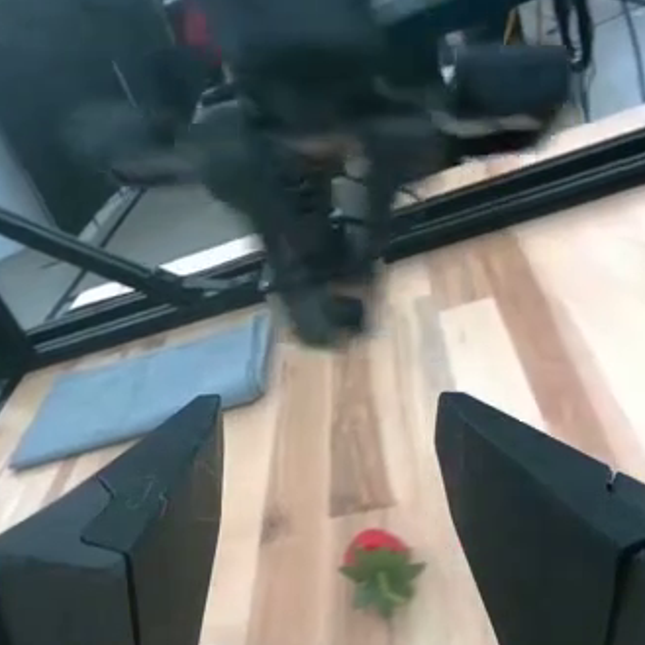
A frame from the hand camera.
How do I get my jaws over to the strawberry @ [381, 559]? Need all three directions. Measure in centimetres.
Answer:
right 4.3, down 16.2, forward 14.5
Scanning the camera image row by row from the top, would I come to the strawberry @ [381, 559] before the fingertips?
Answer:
no
